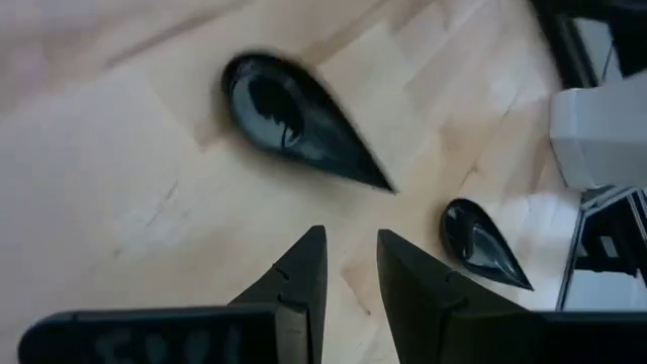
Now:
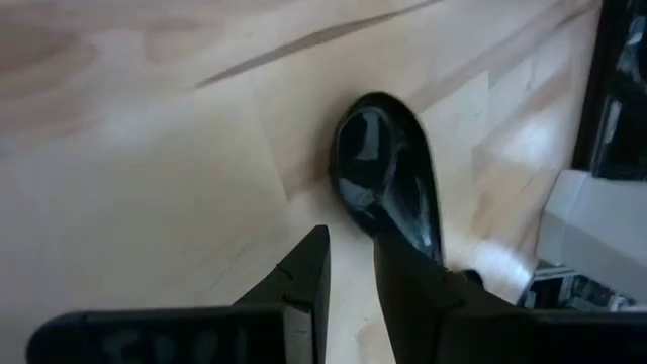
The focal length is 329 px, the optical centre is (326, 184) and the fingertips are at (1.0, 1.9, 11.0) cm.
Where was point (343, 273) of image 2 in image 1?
[292, 208]
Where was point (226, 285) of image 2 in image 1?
[165, 221]
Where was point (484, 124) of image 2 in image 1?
[408, 63]
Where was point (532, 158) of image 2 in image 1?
[498, 90]
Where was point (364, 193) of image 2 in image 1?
[282, 137]
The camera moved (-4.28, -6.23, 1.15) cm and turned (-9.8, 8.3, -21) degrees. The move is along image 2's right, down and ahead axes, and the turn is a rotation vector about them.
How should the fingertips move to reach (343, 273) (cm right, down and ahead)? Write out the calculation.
Same point in image 1: (292, 208)
Lens distortion: small
Without the rotation = (292, 208) rotated by (9.8, -8.3, 21) degrees = (247, 129)
Shift in y = 129 - 273 = -144 px
Pixels from centre = 129 - 184 = -55 px
Depth = (focal length × move down - pixels from centre × move ahead) / shift = (329 × (-6.23) - (-55) × 1.15) / (-144) = (-2049.67 - (-63.25)) / (-144) = -1986.42 / (-144) = 13.8 cm
Right of the camera = (x - centre x) × depth / focal length = (343 - 326) × 13.8 / 329 = 0.7 cm
Down from the camera = (y - centre y) × depth / focal length = (273 - 184) × 13.8 / 329 = 3.7 cm
Offset = (right, down, depth) - fingertips = (0.7, 3.7, 13.8) - (1.0, 1.9, 11.0) = (-0.3, 1.8, 2.8) cm
Between the fingers? no
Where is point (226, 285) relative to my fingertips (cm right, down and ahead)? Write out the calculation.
Same point in image 1: (165, 221)
Lens distortion: small
Without the rotation = (165, 221) rotated by (9.8, -8.3, 21) degrees = (107, 91)
Shift in y = 91 - 285 = -194 px
Pixels from centre = 91 - 184 = -93 px
Depth = (focal length × move down - pixels from centre × move ahead) / shift = (329 × (-6.23) - (-93) × 1.15) / (-194) = (-2049.67 - (-106.95)) / (-194) = -1942.72 / (-194) = 10.0 cm
Right of the camera = (x - centre x) × depth / focal length = (226 - 326) × 10.0 / 329 = -3.0 cm
Down from the camera = (y - centre y) × depth / focal length = (285 - 184) × 10.0 / 329 = 3.1 cm
Offset = (right, down, depth) - fingertips = (-3.0, 3.1, 10.0) - (1.0, 1.9, 11.0) = (-4.0, 1.2, -1.0) cm
Between the fingers? maybe
